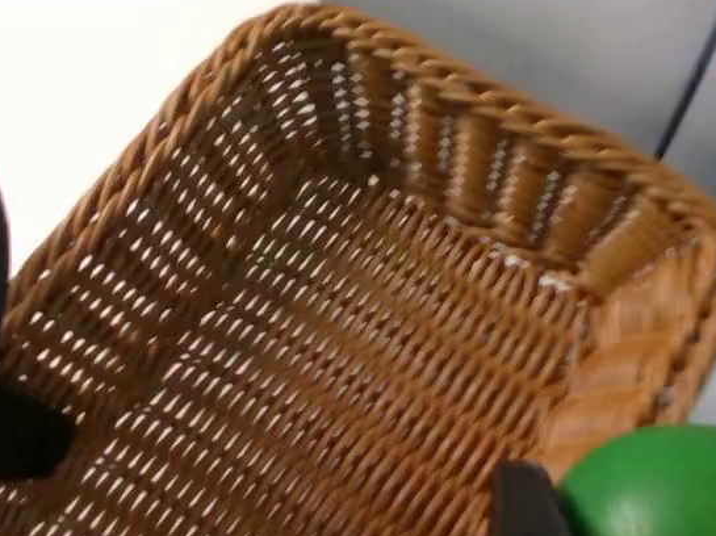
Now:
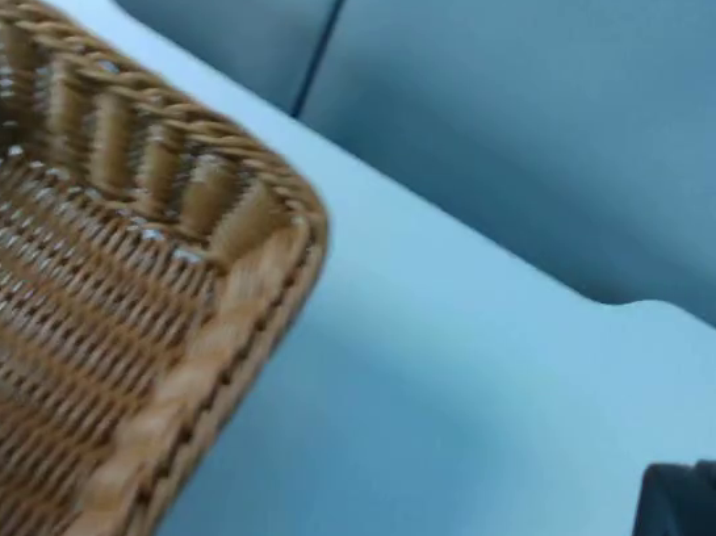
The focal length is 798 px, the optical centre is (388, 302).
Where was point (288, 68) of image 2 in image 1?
[667, 128]
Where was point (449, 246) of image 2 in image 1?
out of view
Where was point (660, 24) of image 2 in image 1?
out of view
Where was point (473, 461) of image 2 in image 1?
out of view
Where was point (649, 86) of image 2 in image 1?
out of view
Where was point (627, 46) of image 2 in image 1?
out of view
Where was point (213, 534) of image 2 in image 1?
out of view
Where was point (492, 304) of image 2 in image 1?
out of view
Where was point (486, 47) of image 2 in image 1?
out of view
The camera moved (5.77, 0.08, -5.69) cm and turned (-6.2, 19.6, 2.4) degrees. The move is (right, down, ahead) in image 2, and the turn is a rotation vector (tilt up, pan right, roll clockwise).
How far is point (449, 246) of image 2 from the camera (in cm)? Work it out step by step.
Same point in image 1: out of view, so can't triangulate
Depth ~ 48.8 cm
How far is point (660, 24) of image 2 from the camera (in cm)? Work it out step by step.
Same point in image 1: out of view, so can't triangulate
Depth ~ 37.9 cm
